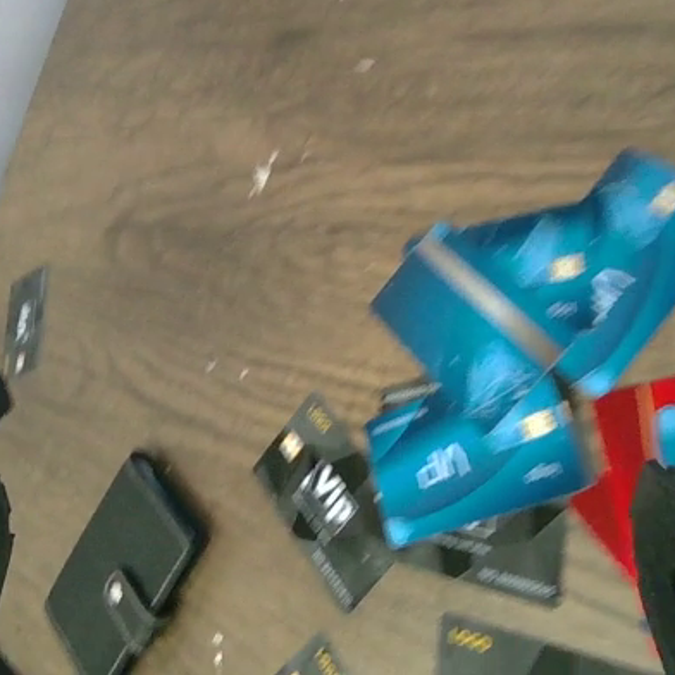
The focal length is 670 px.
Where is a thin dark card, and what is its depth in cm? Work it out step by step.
Location: (30, 290)
Edges: (19, 374), (30, 273)
Size in pixels = √((30 - 19)² + (374 - 273)²) = 102 px
Actual size ≈ 8.2 cm
Depth = focal length × actual size / size in pixels = 670 × 8.2 / 102 = 53.9 cm
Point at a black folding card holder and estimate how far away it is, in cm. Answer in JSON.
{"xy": [111, 601], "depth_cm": 35.1}
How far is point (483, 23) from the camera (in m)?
0.329
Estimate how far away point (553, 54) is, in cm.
29.9
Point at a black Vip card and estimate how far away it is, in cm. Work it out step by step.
Location: (314, 472)
Edges: (285, 429), (381, 576)
Size in pixels = √((381 - 285)² + (576 - 429)²) = 176 px
Actual size ≈ 8.2 cm
Depth = focal length × actual size / size in pixels = 670 × 8.2 / 176 = 31.2 cm
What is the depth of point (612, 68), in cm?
28.0
